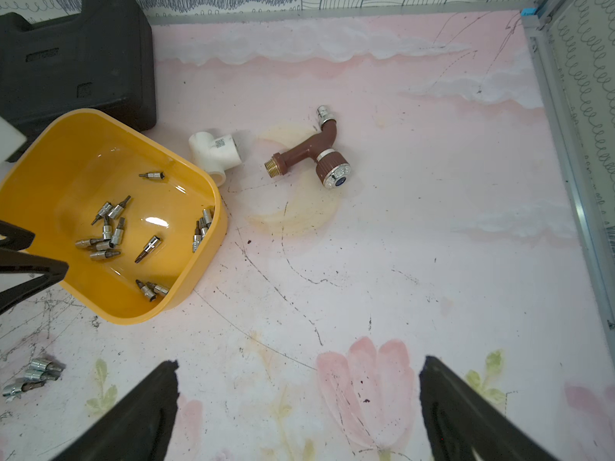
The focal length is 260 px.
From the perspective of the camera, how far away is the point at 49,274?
0.200 metres

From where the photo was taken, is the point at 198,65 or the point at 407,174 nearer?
the point at 407,174

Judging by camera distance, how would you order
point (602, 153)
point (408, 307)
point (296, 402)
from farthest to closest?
point (602, 153)
point (408, 307)
point (296, 402)

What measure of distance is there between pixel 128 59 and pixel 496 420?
0.447 meters

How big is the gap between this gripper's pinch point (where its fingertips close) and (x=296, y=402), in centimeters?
21.8

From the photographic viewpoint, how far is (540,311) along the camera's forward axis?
29.7cm

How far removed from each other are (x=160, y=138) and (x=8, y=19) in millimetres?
252

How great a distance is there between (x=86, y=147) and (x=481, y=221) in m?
0.510

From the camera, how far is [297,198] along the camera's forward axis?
332 mm

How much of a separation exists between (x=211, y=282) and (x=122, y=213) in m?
0.150

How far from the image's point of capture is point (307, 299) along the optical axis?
303 millimetres

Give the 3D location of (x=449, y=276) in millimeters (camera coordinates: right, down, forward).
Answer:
(162, 49, 307)

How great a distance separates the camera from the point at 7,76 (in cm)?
30.8

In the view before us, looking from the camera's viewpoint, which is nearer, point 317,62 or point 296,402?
point 296,402

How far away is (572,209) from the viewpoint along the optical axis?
0.326 meters

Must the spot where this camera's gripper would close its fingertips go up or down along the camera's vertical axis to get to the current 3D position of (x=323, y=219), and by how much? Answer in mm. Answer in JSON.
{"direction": "up", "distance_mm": 62}

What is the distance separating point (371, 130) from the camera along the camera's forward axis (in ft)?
1.162

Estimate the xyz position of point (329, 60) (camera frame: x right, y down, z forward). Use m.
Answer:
(0.032, -0.238, 0.384)

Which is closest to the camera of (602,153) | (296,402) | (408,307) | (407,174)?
(296,402)

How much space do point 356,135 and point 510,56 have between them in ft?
0.831

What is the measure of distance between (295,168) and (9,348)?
1.309 ft

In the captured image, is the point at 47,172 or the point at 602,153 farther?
the point at 602,153

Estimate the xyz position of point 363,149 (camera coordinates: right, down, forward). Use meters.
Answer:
(0.073, -0.101, 0.347)

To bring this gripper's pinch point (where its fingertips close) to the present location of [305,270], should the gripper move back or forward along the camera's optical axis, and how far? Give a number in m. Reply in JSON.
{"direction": "forward", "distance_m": 0.214}

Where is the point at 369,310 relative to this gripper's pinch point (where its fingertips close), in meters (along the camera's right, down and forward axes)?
(0.073, 0.035, 0.203)

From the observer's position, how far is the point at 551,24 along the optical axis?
429 mm

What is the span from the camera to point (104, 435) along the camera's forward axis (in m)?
0.061
